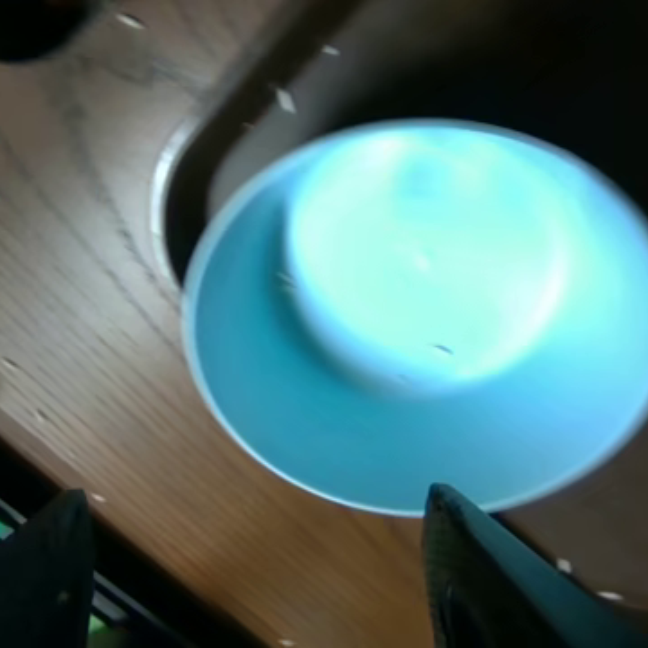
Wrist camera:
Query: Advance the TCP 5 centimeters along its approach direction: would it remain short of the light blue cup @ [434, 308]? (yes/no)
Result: Yes.
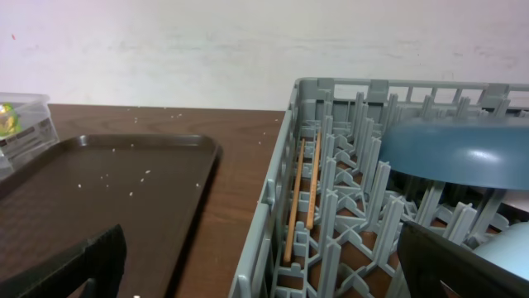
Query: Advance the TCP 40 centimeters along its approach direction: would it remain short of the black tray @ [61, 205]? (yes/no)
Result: No.
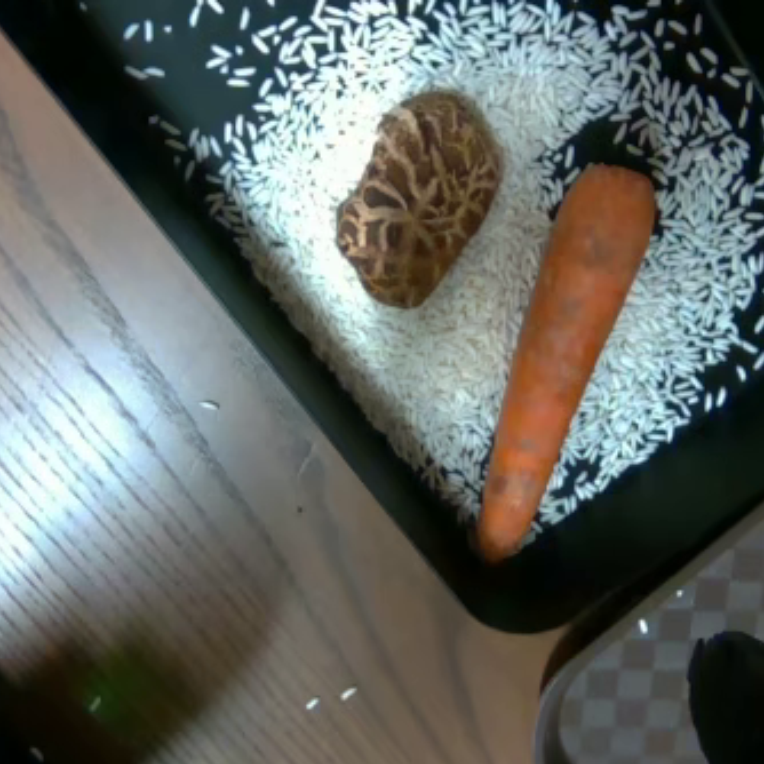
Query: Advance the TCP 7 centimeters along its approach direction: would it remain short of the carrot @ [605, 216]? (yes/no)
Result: Yes.
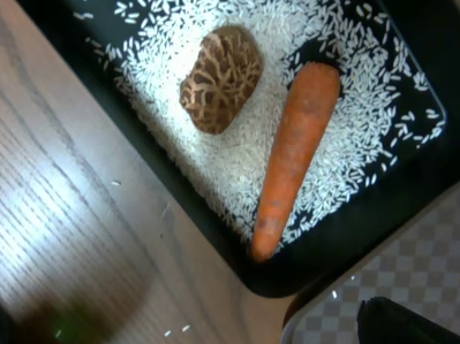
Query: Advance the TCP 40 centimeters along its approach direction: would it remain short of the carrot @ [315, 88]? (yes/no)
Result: No.
